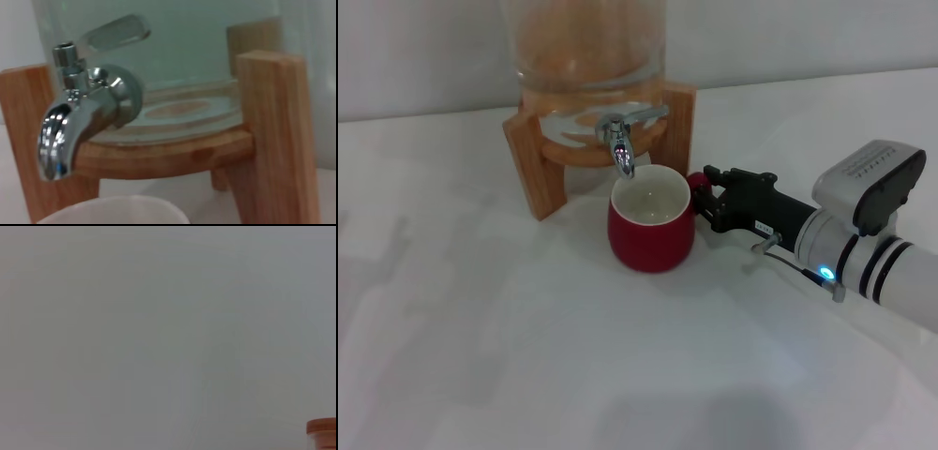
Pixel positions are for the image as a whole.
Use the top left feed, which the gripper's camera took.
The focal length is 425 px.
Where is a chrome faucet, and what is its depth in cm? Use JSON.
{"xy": [78, 118], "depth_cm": 18.9}
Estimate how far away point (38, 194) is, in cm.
28.1
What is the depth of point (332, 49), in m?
0.35
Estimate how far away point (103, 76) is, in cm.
20.8
